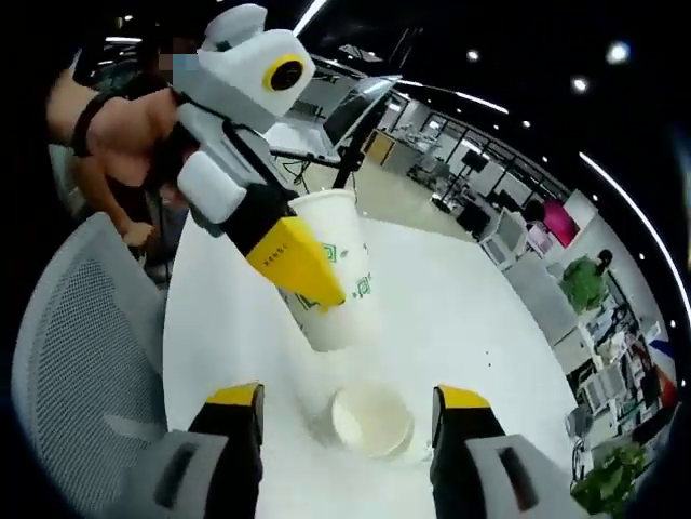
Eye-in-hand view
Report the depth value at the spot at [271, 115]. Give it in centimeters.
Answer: 11.6
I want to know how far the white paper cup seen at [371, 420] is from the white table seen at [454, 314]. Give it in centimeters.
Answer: 41.9
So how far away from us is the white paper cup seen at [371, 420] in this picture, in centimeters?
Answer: 16.9
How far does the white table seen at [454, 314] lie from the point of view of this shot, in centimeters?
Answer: 50.9
